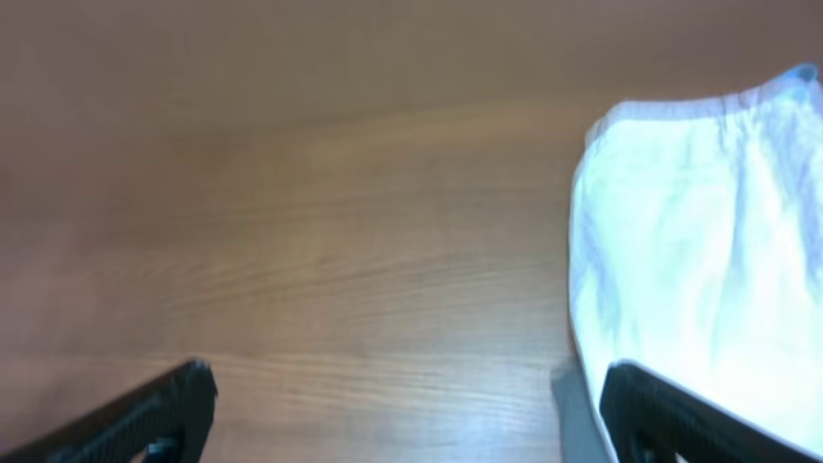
Question for the scene: gripper goes 9.4 inches ahead in its facing direction — is the grey cloth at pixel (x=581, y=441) still beyond it? Yes or no? No
In the wrist camera image, does the gripper need to move up or down to point straight at the grey cloth? Down in the wrist-cam view.
If the gripper were to line up with the grey cloth, would it shift left or right? Right.
